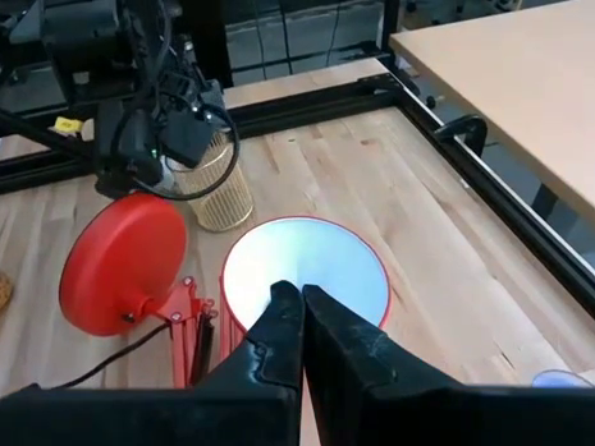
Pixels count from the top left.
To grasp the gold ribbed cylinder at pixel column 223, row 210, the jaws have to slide left.
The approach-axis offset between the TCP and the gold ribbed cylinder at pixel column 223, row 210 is 40.7 centimetres.
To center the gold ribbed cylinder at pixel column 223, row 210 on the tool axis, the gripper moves 6.3 centimetres left and 10.1 centimetres down.
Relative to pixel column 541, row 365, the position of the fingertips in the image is higher.
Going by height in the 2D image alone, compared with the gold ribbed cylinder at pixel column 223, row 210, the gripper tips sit lower.
